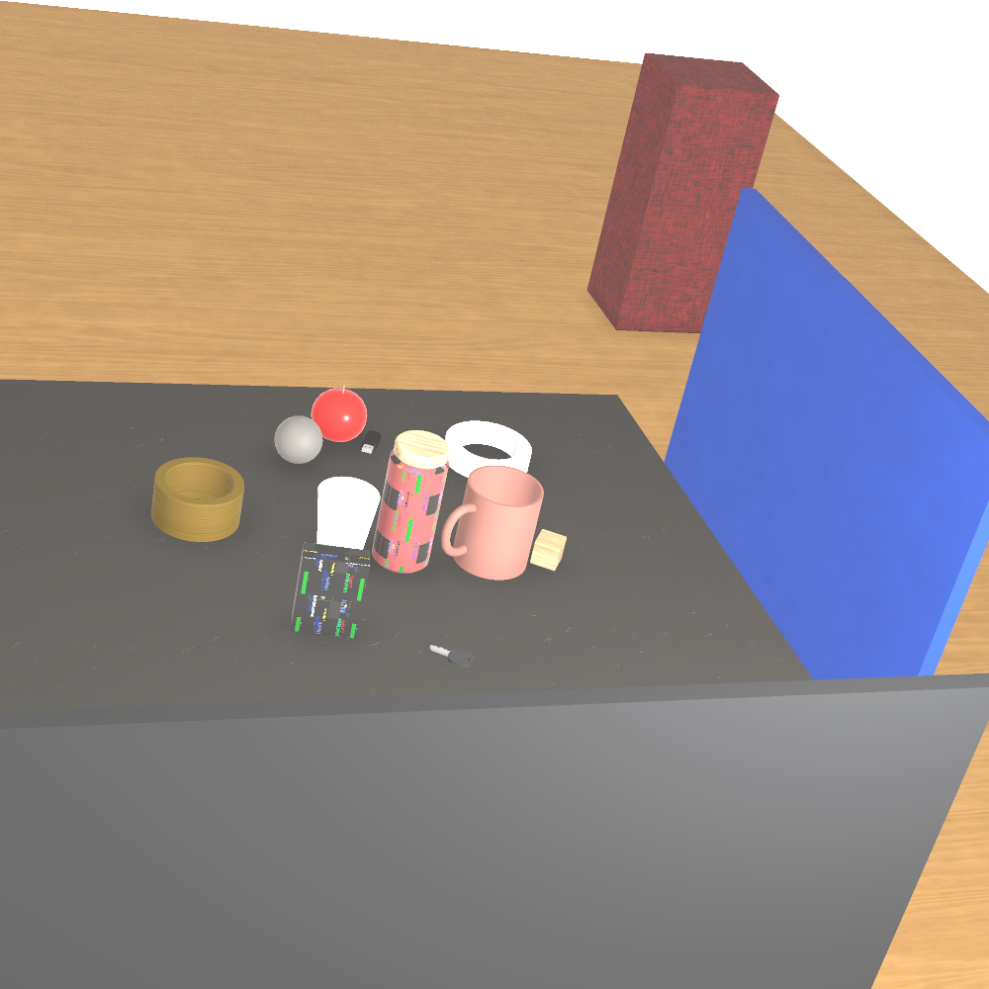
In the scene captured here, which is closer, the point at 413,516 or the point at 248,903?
the point at 248,903

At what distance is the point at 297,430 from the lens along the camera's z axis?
2.012 metres

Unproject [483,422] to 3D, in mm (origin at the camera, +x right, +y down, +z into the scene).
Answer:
(-14, -90, 2170)

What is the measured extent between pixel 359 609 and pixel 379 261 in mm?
3020

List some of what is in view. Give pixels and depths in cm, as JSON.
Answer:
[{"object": "jar", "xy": [410, 501], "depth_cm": 183.9}, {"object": "block", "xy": [548, 549], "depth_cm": 194.7}]

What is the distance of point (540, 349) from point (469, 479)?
2539mm

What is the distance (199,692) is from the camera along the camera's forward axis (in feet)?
5.435

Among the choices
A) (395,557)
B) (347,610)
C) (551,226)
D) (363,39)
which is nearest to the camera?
(347,610)

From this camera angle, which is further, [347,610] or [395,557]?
[395,557]

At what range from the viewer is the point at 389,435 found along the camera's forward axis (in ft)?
7.040

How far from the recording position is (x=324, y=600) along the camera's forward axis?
174.9 centimetres

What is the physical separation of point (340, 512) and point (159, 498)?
200 millimetres

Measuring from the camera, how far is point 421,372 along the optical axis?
13.711 ft

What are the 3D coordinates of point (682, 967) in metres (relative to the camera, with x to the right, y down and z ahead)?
(0.183, 0.460, 1.675)

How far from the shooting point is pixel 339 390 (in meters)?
2.091

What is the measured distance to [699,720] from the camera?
4.888 feet

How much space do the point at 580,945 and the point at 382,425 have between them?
2.566 feet

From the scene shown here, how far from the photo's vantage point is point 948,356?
192.21 inches
